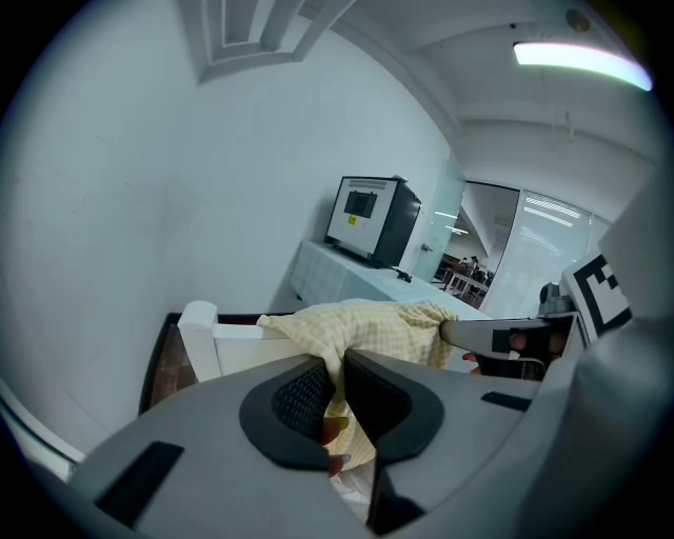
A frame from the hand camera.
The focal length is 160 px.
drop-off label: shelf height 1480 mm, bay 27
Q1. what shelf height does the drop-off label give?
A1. 1480 mm

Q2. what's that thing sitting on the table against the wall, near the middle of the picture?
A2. it's a boxy machine with a light front panel, dark sides and a yellow sticker.

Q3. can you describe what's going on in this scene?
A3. a gripper with black fingertips is up close in a white-walled room, with a checkered fabric at its tips and a second gripper-like device off to the right. behind that there's a covered table along the wall, and a glass door opens to another room with furniture in it. a bright ceiling light is on at the upper right.

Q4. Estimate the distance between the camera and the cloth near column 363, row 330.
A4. 117 mm

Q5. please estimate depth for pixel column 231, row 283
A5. 1000 mm

